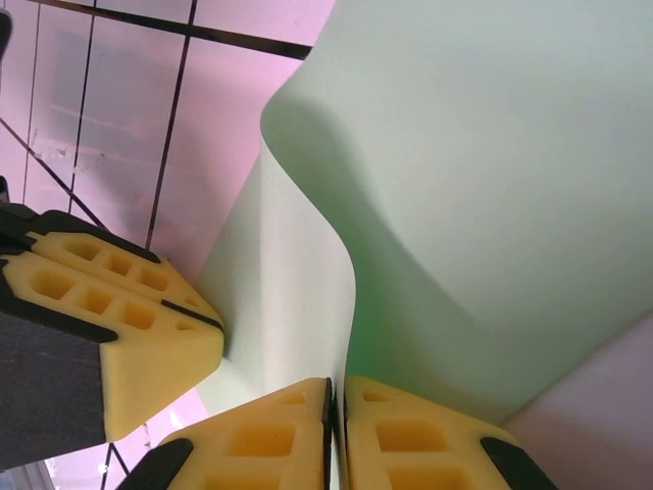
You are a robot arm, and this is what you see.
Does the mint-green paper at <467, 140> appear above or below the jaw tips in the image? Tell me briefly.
The mint-green paper at <467, 140> appears above the jaw tips in the image.
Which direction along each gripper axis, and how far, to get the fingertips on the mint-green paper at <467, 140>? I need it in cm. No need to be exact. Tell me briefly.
Estimate: 3 cm to the right, 6 cm up and 2 cm forward.
